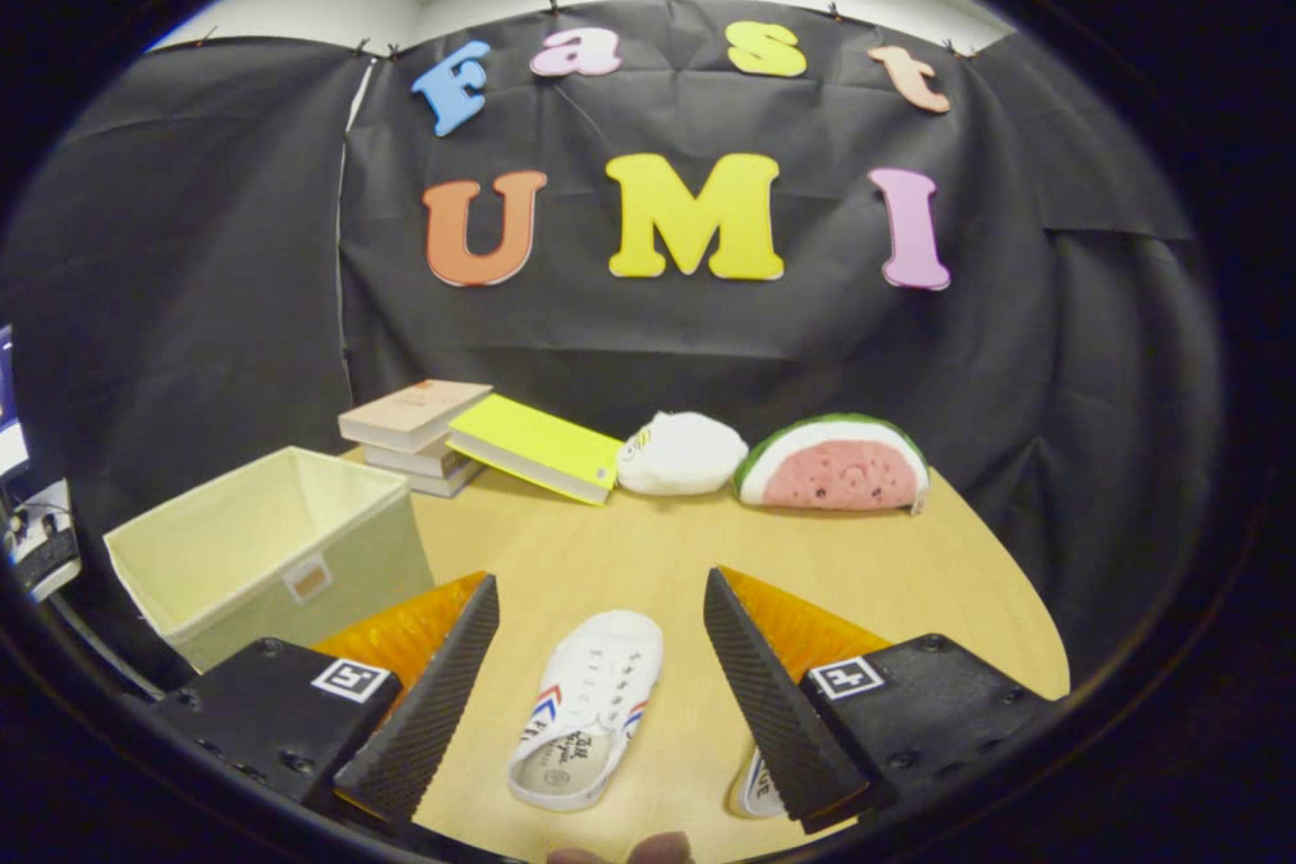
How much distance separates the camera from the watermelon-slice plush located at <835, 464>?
51.9 centimetres

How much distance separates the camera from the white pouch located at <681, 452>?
59.1 centimetres

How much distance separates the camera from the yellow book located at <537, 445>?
62.7 centimetres

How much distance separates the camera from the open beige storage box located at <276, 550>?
34.1 centimetres

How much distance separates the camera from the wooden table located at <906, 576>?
34.9 centimetres

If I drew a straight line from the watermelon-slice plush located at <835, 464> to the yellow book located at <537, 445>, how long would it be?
43.6 centimetres

